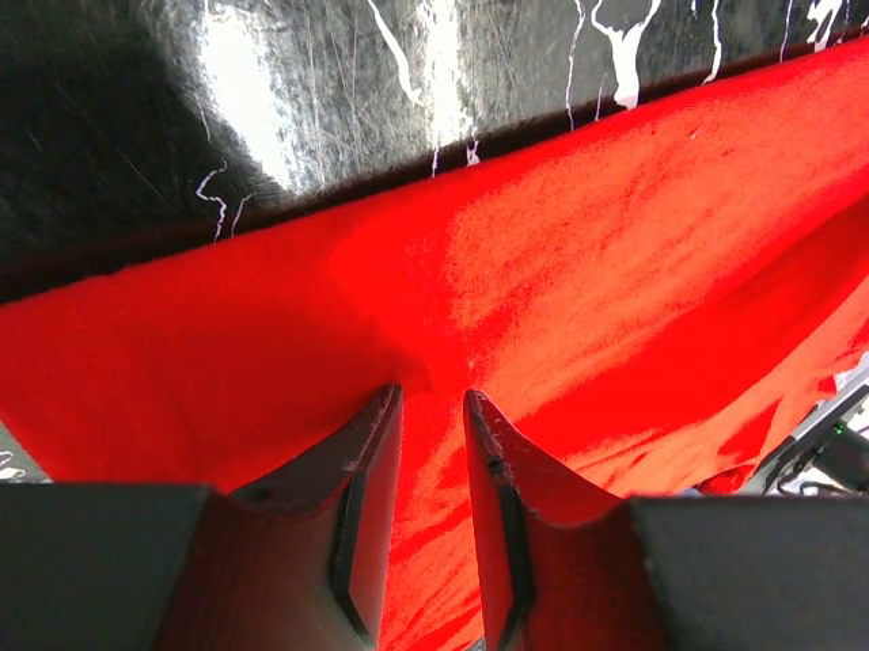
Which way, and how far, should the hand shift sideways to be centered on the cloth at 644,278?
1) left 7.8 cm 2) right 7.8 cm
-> 2
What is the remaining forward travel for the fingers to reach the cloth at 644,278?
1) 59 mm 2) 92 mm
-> 1
